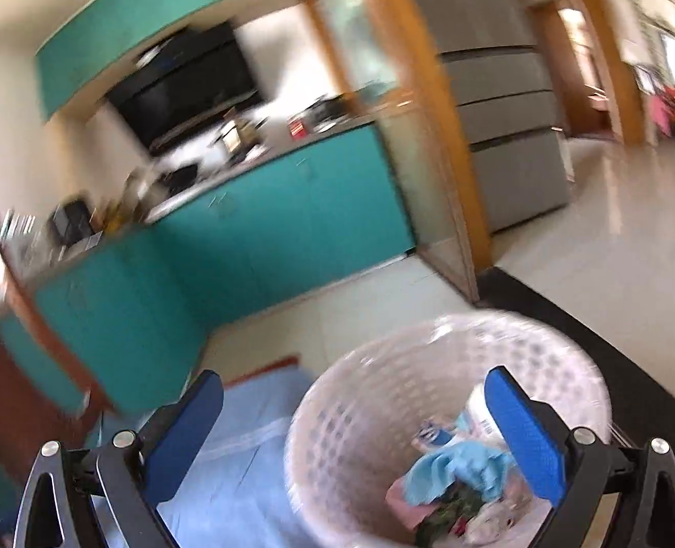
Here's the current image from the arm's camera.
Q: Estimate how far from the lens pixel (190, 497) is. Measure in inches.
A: ~11 in
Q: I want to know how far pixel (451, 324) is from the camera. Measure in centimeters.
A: ~34 cm
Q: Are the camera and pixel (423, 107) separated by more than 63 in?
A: No
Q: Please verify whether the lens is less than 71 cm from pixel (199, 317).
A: No
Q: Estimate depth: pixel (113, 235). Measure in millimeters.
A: ~1108 mm
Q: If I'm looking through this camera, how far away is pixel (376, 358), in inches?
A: ~13 in
